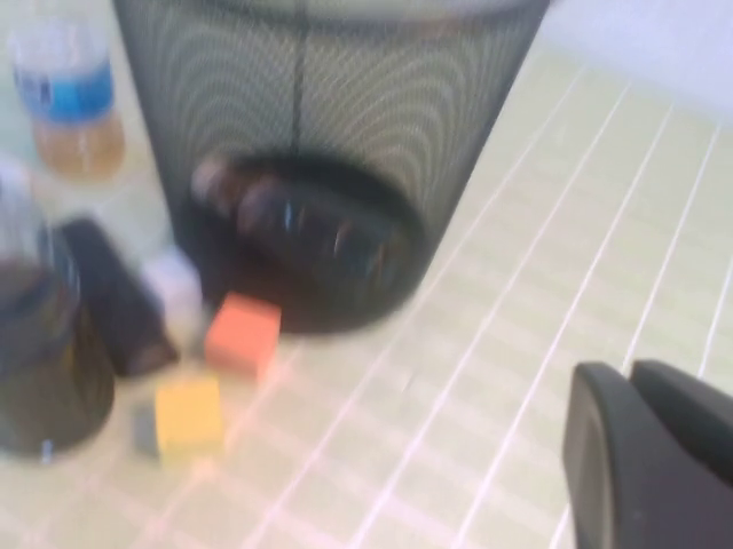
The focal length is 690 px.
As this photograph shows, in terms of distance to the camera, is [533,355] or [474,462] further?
[533,355]

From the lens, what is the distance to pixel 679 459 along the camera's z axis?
0.080m

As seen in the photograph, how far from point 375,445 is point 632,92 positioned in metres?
0.479

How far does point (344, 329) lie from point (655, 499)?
407 millimetres

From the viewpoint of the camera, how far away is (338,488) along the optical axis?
1.332 feet

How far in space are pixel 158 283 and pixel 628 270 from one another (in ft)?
1.154

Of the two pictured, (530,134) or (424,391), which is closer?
(424,391)

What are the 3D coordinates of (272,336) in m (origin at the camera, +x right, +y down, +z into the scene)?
(-0.058, 0.030, 0.438)

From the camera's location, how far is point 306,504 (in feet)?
1.305

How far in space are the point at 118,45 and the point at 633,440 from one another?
662 mm

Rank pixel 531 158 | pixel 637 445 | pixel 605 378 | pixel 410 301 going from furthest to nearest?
pixel 531 158
pixel 410 301
pixel 605 378
pixel 637 445

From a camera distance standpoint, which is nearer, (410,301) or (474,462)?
(474,462)

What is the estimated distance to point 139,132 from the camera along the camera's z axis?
575 mm

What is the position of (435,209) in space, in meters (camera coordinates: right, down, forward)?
(0.045, -0.050, 0.436)

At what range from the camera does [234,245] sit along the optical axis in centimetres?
45.4

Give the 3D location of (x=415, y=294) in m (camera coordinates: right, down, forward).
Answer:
(0.037, 0.004, 0.504)

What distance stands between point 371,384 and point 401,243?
0.095m

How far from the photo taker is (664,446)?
83 mm

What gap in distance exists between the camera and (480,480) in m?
0.419

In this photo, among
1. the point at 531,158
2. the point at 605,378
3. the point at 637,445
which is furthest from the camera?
the point at 531,158

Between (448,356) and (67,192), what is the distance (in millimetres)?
307

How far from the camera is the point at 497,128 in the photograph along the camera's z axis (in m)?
0.638

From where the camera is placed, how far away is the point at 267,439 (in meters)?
0.420
